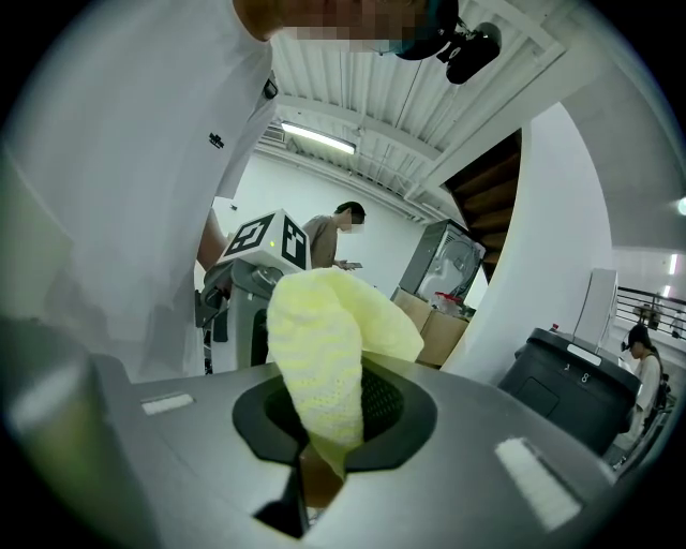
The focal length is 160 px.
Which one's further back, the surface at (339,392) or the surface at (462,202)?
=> surface at (462,202)
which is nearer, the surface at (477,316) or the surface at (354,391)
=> surface at (354,391)
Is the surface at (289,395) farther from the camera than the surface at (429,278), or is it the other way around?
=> surface at (429,278)
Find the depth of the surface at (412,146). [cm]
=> 153.2
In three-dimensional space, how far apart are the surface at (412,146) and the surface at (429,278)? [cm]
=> 153.8
